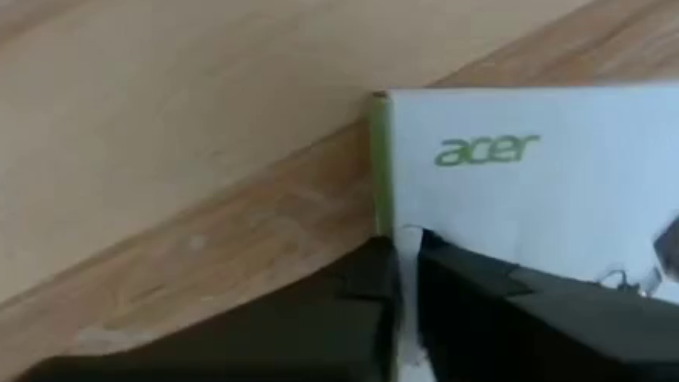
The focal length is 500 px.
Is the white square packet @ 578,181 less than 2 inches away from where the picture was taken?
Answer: No.
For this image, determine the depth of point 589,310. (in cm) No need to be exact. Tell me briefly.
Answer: Relative to the camera, point 589,310 sits at a depth of 5 centimetres.
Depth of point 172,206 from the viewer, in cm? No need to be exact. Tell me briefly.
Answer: Point 172,206 is at a depth of 9 centimetres.
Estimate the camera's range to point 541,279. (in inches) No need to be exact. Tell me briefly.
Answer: Point 541,279 lies at roughly 3 inches from the camera.
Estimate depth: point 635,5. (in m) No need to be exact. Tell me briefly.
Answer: In camera coordinates, point 635,5 has a depth of 0.09 metres.
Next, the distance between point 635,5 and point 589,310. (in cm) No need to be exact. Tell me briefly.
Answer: In the real scene, point 635,5 and point 589,310 are separated by 7 centimetres, point to point.
